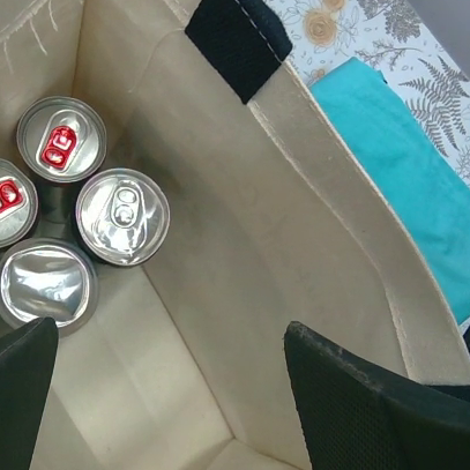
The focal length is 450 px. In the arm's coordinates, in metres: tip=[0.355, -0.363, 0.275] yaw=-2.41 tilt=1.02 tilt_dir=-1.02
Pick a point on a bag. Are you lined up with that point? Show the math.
Bag: at (171, 442)
Spot straight below the gripper: (89, 328)
Gap right in the picture ~ 0.074 m
Gap up in the picture ~ -0.100 m
Picture right, in the arm's axes = (cos(yaw), sin(yaw)) = (cos(-2.41), sin(-2.41)) = (-0.744, -0.668)
Picture up, in the arm's axes = (-sin(yaw), cos(yaw)) = (0.668, -0.744)
Move = gap right * picture right + gap up * picture up = 0.074 * (-0.744, -0.668) + (-0.100) * (0.668, -0.744) = (-0.122, 0.025) m
Target = tip + move = (0.355, -0.363) + (-0.122, 0.025) = (0.233, -0.338) m
Distance to move = sqrt((-0.122)**2 + 0.025**2) = 0.125 m
Lined up (within 0.02 m)? 0.125 >= 0.02, so no
